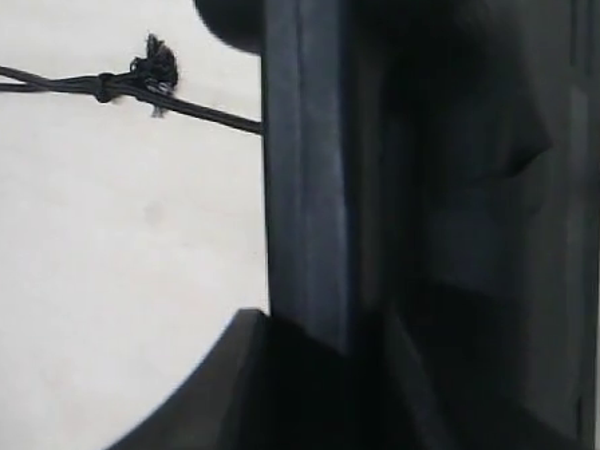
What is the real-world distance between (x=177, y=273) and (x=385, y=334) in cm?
31.6

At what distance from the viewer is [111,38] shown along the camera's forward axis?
414 mm

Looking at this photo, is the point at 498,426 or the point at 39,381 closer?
the point at 498,426

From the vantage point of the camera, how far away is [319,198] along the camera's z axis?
10.0 centimetres

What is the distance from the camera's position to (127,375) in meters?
0.43

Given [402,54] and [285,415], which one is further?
[402,54]

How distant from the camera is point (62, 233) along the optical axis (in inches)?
17.80

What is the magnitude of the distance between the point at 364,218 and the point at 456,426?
3.6 cm

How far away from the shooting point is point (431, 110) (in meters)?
0.12

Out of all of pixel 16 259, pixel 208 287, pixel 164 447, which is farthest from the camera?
pixel 16 259

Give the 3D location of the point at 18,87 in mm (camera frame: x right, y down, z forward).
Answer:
(-196, -96, 458)

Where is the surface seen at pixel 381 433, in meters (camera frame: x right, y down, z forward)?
(0.009, 0.023, 0.075)

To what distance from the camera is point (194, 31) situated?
0.38 m

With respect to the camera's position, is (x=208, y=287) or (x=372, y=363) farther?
(x=208, y=287)

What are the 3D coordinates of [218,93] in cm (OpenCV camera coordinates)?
(-4.6, -7.6, 37.4)

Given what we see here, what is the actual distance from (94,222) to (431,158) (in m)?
0.35

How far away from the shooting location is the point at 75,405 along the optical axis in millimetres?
464

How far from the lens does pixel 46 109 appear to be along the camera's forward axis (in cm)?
44.7

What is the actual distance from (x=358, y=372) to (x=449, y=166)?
48 millimetres

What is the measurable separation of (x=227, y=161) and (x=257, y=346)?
11.26 inches

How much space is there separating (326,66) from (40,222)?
40.7cm

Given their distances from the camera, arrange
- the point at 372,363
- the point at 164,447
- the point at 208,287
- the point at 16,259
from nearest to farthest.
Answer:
the point at 164,447 → the point at 372,363 → the point at 208,287 → the point at 16,259

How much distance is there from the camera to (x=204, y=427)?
75mm
